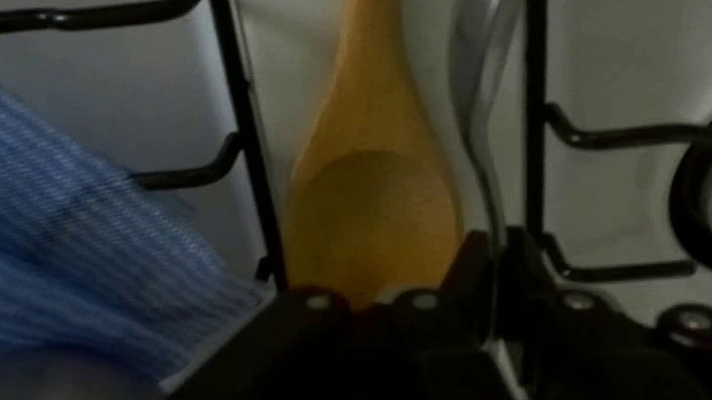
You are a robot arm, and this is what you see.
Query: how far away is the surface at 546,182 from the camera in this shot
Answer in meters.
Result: 0.296 meters, roughly.
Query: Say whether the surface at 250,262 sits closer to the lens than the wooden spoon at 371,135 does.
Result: no
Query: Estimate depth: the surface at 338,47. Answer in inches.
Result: Maybe 9.5 inches.
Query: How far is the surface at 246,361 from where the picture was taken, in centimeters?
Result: About 10.7 centimeters.
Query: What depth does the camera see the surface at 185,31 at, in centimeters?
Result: Estimated at 25.7 centimeters.
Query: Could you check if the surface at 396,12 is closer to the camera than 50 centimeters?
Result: yes
